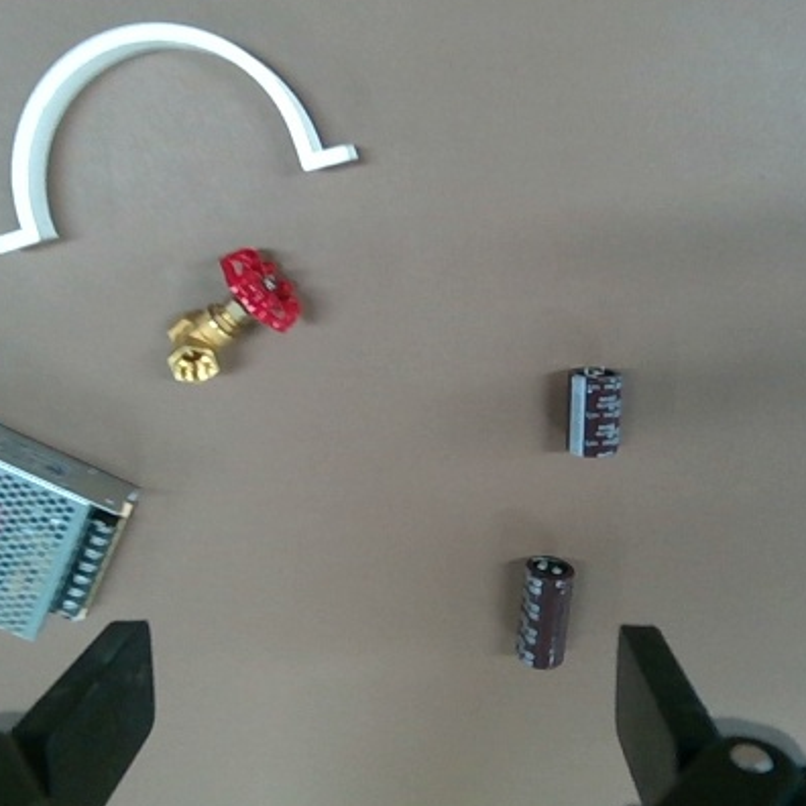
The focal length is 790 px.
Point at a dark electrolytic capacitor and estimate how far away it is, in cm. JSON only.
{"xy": [546, 579], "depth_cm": 46.6}
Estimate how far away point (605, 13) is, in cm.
42.1
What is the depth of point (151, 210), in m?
0.439
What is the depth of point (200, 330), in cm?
42.5
